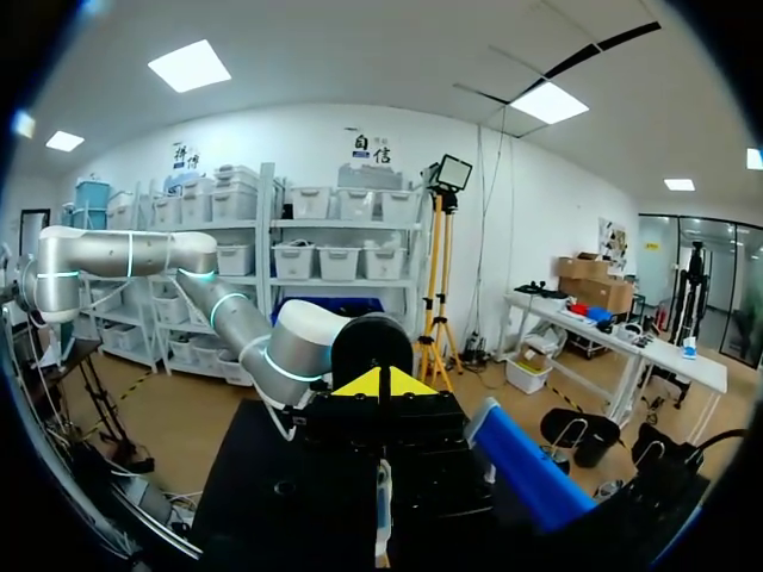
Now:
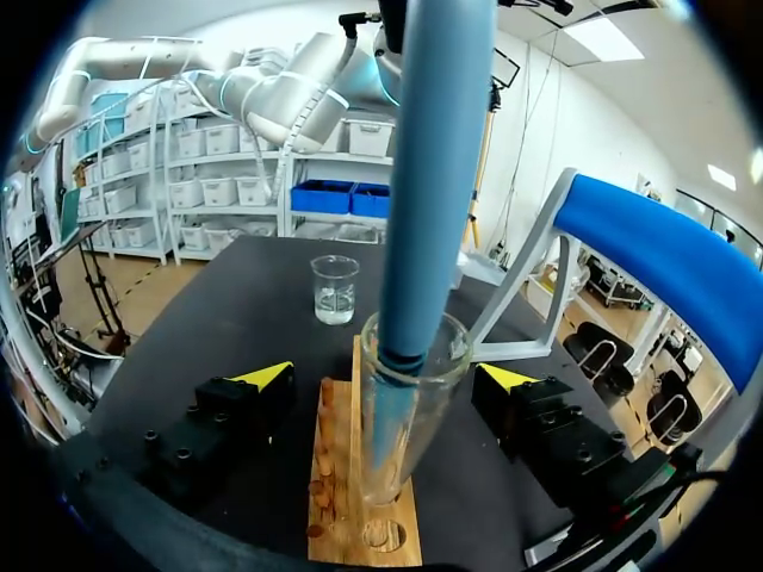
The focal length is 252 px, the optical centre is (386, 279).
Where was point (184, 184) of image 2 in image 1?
[169, 301]
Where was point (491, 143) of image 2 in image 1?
[454, 239]
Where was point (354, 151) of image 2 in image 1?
[326, 278]
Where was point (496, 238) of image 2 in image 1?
[470, 329]
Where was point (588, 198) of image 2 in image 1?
[495, 430]
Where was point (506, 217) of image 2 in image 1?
[476, 307]
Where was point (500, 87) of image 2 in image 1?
[455, 190]
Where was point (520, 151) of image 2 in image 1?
[482, 240]
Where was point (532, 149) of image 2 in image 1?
[493, 234]
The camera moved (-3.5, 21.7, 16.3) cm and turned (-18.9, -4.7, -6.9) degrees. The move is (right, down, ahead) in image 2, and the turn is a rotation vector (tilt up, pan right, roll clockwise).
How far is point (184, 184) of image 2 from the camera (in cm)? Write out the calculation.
In image 1: (169, 301)
Lens distortion: too large to triangulate
Depth by eye ≈ 141.6 cm
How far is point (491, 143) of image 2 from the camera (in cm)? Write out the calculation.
In image 1: (454, 239)
Lens distortion: too large to triangulate
Depth by eye ≈ 197.9 cm
